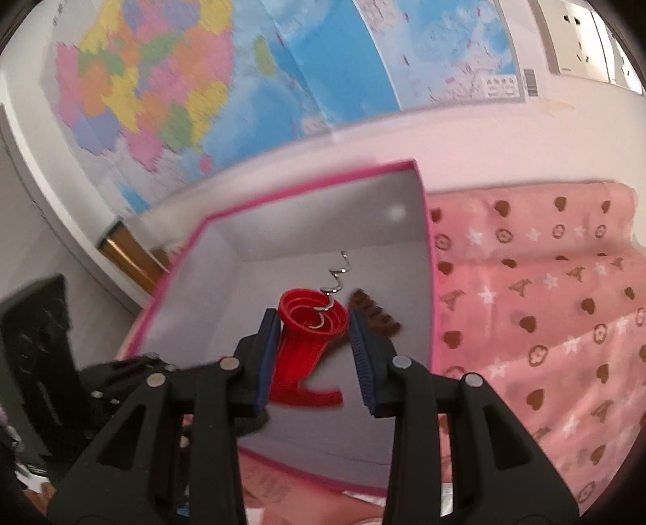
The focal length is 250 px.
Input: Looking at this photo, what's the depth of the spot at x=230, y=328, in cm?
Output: 31.4 centimetres from the camera.
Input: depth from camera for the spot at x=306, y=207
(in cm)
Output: Around 27.4 centimetres.
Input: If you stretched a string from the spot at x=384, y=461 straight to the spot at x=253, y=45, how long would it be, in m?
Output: The distance is about 0.394 metres.
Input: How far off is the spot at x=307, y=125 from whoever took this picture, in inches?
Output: It's about 9.5 inches away.
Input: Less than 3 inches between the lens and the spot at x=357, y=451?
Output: No.
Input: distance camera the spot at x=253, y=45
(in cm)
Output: 18.0 centimetres.
